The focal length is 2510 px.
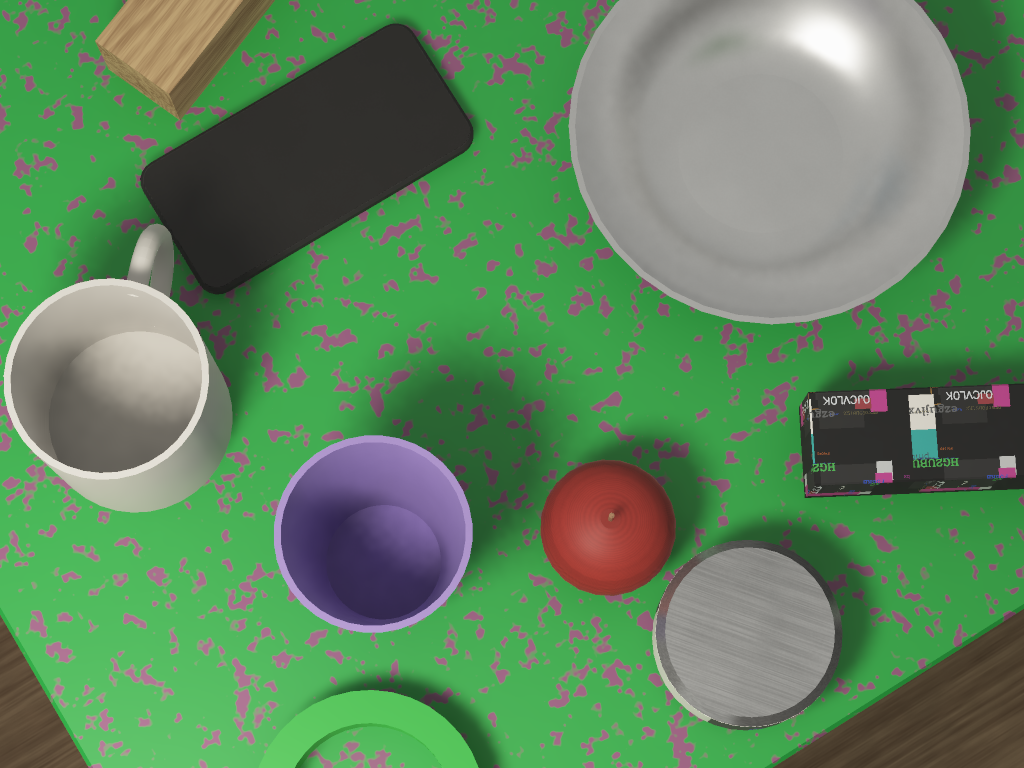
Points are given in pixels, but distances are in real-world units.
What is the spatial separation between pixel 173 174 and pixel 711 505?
302mm

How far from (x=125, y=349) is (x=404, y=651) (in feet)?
0.642

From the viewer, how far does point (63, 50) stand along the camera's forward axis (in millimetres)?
1225

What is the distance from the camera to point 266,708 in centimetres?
116.3

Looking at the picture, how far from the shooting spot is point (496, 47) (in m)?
1.226

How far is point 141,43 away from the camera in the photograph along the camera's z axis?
3.877 feet

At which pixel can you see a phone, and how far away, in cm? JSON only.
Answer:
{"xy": [306, 158], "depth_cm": 120.6}

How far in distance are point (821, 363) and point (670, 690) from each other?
173 mm

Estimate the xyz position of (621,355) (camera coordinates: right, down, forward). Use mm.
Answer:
(52, -14, 1196)

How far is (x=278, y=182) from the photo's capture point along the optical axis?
1.204 m

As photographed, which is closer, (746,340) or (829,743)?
(746,340)

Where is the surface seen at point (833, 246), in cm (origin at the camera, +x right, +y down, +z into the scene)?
(15.4, -6.6, 119.8)

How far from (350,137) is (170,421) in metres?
0.162

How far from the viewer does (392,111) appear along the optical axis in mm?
1211

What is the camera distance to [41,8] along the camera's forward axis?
1.229 m

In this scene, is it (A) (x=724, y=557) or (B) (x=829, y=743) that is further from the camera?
(B) (x=829, y=743)

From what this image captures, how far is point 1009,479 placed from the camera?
3.780 ft

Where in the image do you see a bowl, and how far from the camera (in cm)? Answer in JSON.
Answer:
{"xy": [770, 149], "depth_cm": 121.2}
